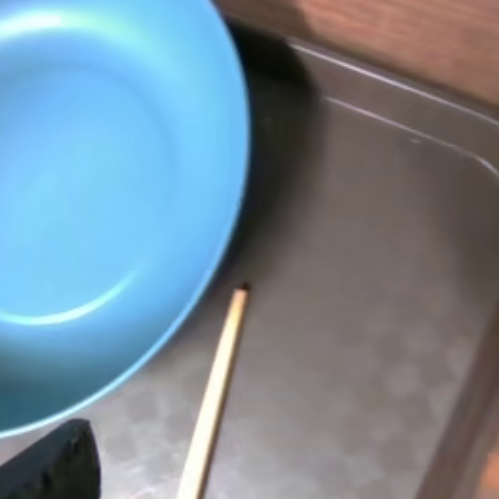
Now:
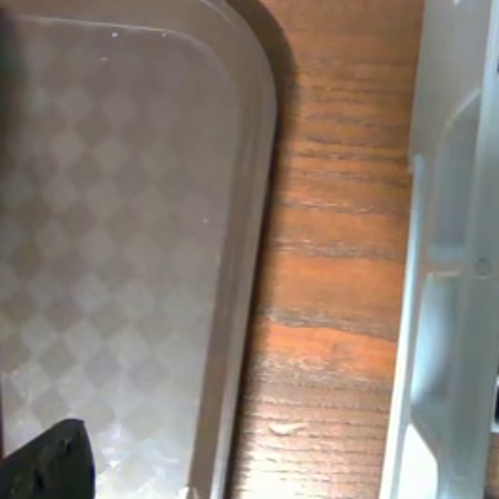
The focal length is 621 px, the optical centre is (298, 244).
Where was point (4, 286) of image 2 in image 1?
[251, 339]
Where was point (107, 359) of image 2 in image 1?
[329, 438]
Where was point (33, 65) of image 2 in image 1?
[333, 147]
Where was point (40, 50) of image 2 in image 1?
[343, 135]
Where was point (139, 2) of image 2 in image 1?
[453, 122]
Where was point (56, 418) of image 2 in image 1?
[263, 478]
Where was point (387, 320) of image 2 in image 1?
out of view
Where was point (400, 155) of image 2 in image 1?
out of view
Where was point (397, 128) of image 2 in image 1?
out of view
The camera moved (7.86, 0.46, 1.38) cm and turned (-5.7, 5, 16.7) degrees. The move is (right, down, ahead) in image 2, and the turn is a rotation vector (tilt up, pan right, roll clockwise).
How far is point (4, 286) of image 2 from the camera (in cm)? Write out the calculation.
Same point in image 1: (251, 339)
Lens distortion: small
Without the rotation = (251, 339) rotated by (5.7, -5, -16.7) degrees = (218, 295)
Parallax in x = 218 - 4 = 214 px
Pixels from centre = 218 - 298 = -80 px
Depth = (focal length * move right - pixels from centre * move ahead) / parallax = (621 * 7.86 - (-80) * 1.38) / 214 = (4881.06 - (-110.4)) / 214 = 4991.46 / 214 = 23.3 cm
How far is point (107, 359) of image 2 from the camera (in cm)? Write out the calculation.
Same point in image 1: (329, 438)
Lens distortion: small
Without the rotation = (329, 438) rotated by (5.7, -5, -16.7) degrees = (319, 363)
Parallax in x = 319 - 107 = 212 px
Pixels from centre = 319 - 298 = 21 px
Depth = (focal length * move right - pixels from centre * move ahead) / parallax = (621 * 7.86 - 21 * 1.38) / 212 = (4881.06 - 28.98) / 212 = 4852.08 / 212 = 22.9 cm
